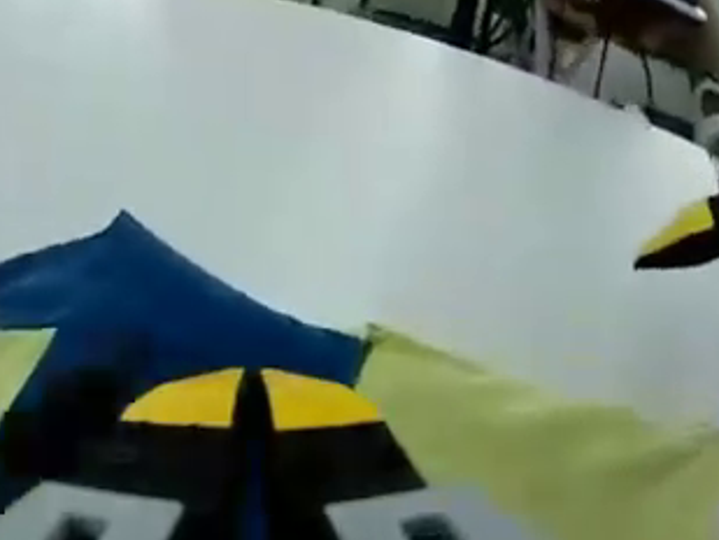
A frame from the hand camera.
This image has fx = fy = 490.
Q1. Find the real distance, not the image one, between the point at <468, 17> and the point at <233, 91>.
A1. Looks like 48.1 cm.

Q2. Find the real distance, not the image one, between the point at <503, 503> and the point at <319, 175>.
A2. Looks like 23.3 cm.

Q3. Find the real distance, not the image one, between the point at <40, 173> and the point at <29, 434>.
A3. Looks like 19.3 cm.

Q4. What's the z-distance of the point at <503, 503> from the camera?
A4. It's 19.8 cm away.

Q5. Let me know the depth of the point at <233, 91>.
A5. 38.4 cm.

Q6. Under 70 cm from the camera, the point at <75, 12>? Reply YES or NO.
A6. YES

